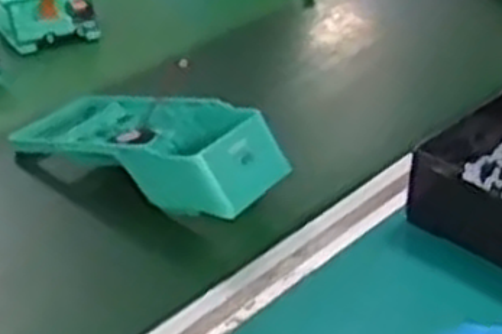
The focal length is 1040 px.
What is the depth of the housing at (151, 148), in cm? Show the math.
Edge pixels: (8, 139), (292, 166)
True size ≈ 19.6 cm
Apparent size = √((292 − 8)² + (166 − 139)²) = 285 px
Depth = focal length × true size / apparent size = 1040 × 19.6 / 285 = 71.5 cm
